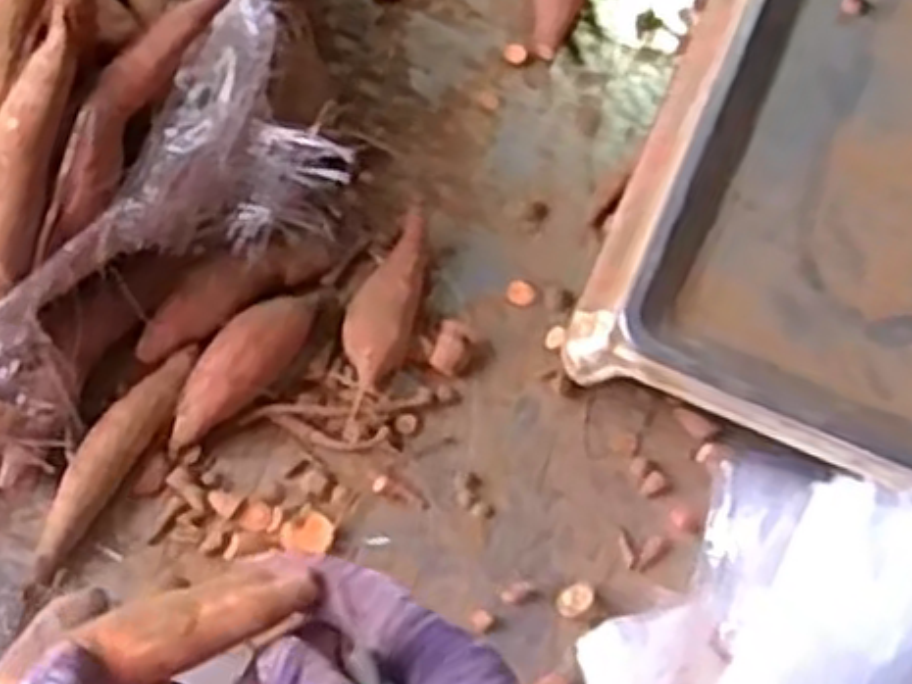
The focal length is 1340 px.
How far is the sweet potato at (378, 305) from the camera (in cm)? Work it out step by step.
Edges: (414, 205), (357, 433)
Real size ≈ 12.3 cm
Apparent size = sqrt((414 - 357)^2 + (433 - 205)^2) = 235 px
Distance = focal length * real size / apparent size = 1340 * 12.3 / 235 = 70.1 cm
